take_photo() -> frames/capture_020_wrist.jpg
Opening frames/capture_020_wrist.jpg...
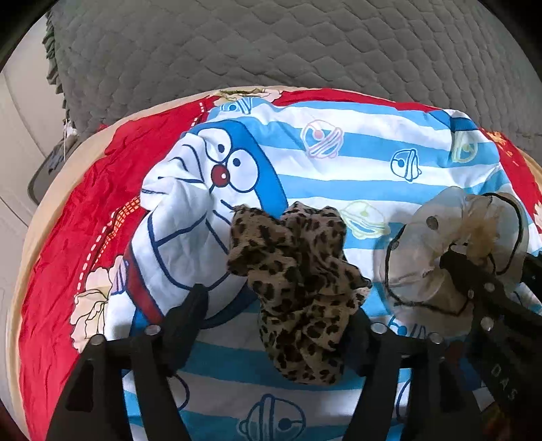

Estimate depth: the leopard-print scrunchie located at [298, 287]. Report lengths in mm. 86
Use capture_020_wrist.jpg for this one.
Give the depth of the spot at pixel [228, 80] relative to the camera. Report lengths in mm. 318
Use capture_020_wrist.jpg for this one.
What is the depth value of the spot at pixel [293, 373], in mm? 83
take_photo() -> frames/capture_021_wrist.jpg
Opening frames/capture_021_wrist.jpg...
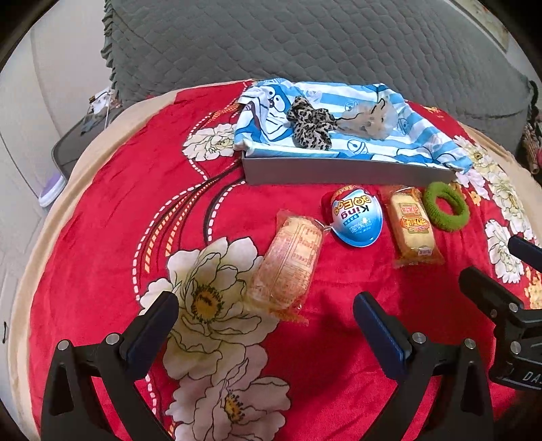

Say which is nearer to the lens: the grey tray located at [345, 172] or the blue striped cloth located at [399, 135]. grey tray
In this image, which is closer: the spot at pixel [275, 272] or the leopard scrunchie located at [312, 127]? spot at pixel [275, 272]
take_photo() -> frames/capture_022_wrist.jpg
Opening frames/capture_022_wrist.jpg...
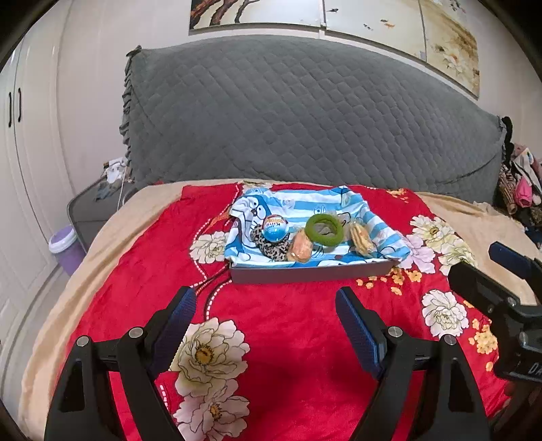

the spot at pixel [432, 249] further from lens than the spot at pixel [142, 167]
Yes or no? no
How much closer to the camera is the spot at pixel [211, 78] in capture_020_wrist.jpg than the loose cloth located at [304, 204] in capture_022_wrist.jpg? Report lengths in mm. 211
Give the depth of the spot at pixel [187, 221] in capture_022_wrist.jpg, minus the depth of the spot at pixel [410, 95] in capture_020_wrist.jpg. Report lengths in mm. 187
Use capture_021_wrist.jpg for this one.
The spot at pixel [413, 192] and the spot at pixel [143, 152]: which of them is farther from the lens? spot at pixel [143, 152]
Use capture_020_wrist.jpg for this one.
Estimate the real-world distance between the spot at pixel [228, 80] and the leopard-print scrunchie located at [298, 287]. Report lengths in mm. 399
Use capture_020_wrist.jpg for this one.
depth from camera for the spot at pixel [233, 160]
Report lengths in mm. 158
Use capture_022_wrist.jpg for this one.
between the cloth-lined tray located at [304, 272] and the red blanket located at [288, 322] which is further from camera cloth-lined tray
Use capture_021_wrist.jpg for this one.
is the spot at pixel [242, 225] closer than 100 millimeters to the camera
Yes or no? no
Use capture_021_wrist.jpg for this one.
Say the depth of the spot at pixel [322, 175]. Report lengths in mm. 228
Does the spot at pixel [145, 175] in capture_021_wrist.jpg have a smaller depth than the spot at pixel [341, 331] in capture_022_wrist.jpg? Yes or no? yes
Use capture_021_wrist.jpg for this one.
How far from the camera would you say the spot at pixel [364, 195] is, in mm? 176
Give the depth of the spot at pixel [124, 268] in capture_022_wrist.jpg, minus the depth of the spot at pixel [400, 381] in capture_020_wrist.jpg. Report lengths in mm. 255
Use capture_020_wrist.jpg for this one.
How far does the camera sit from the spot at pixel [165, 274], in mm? 105
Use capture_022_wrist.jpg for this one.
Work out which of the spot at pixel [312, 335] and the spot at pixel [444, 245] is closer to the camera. spot at pixel [312, 335]
